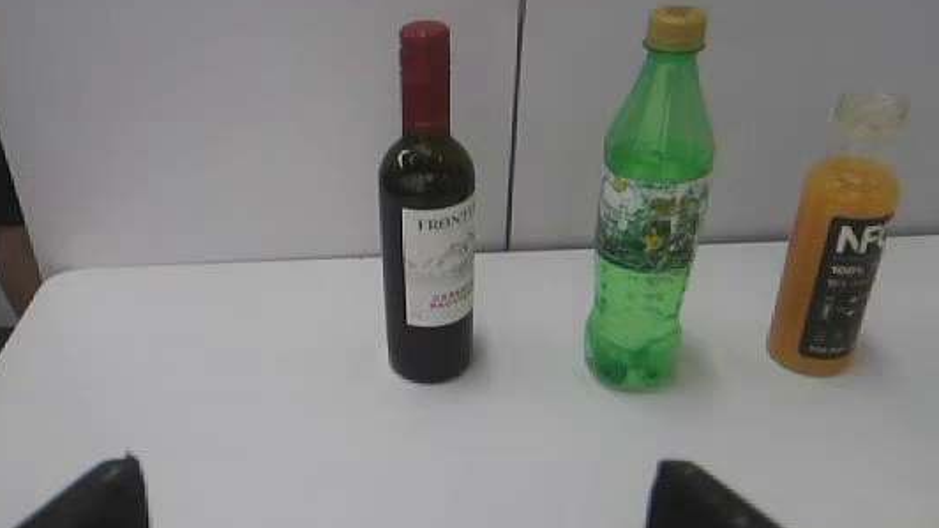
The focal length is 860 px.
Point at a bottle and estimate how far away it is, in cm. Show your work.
Location: (428, 179)
Endpoints: (380, 202), (473, 202)
Apparent span = 473 - 380 = 93 px
True span ≈ 5.4 cm
Depth = focal length * true span / apparent span = 860 * 5.4 / 93 = 49.9 cm
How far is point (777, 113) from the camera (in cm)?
65.2
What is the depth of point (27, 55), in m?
0.62
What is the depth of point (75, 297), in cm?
63.9
